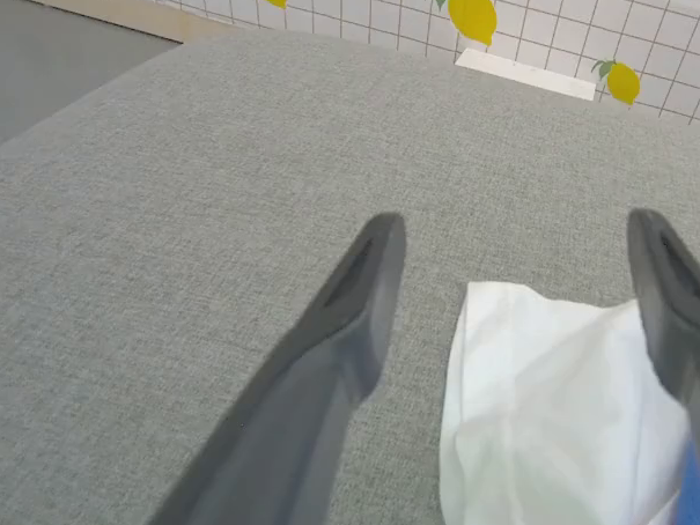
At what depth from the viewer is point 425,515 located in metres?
0.17

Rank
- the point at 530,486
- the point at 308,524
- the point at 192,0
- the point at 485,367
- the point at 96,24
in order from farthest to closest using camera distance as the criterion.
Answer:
the point at 96,24
the point at 192,0
the point at 485,367
the point at 530,486
the point at 308,524

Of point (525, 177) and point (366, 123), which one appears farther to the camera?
point (366, 123)

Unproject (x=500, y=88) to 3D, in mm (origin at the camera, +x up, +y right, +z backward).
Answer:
(116, 98, -357)

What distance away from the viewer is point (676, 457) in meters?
0.16

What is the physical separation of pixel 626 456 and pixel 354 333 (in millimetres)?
98

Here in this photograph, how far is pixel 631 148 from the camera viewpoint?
0.30 m

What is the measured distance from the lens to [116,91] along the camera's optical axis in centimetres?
34.4

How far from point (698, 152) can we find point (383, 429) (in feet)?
0.85

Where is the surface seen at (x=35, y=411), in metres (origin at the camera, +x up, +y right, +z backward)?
(-0.043, -0.090, -0.198)

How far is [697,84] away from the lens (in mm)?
729

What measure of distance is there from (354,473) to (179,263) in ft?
0.35

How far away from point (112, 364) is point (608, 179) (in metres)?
0.23

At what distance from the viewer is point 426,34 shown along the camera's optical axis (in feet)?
2.84

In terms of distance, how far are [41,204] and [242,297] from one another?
0.350ft

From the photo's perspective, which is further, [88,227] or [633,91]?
[633,91]

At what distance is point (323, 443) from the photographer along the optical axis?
0.242ft

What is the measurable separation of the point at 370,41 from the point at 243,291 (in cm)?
79.3

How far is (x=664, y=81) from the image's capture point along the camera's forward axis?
2.449 ft

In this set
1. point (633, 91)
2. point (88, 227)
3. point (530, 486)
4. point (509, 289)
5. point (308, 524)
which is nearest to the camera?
point (308, 524)

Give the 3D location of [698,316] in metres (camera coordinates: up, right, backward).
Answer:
(-0.008, 0.047, -0.070)

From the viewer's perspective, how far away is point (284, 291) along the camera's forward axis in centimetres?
22.3

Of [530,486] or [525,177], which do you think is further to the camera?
[525,177]
